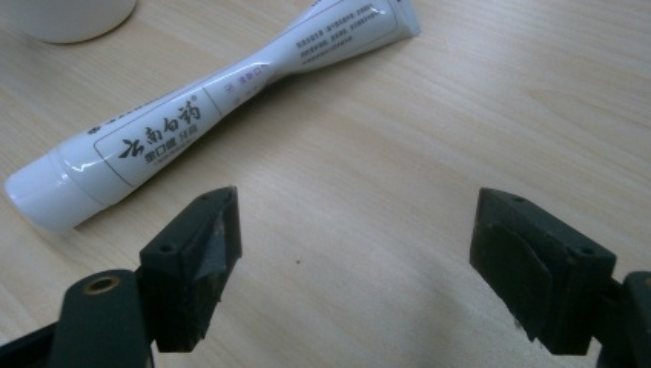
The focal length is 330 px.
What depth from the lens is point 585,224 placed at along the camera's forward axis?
13.3 centimetres

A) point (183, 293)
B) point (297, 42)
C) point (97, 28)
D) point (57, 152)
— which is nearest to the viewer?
point (183, 293)

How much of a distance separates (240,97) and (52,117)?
0.109m

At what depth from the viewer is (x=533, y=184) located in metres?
0.142

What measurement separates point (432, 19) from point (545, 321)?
181mm

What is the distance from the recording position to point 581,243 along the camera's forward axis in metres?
0.064

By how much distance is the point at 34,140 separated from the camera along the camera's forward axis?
162 mm

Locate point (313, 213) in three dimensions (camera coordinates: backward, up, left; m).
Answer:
(-0.139, -0.013, 0.005)

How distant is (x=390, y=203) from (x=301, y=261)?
44 millimetres

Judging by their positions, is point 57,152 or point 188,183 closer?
point 57,152

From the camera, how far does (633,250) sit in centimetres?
12.7

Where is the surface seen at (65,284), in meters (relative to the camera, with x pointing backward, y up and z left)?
(-0.127, -0.039, 0.100)

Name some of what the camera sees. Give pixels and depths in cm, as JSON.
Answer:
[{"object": "white toothpaste tube", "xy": [198, 108], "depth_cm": 12.9}]

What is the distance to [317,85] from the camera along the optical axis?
17.3 cm

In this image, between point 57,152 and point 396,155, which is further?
point 396,155

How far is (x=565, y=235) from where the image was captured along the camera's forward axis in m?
0.066

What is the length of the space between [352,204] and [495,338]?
0.070 meters

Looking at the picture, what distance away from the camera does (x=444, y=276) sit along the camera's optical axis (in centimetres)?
12.5
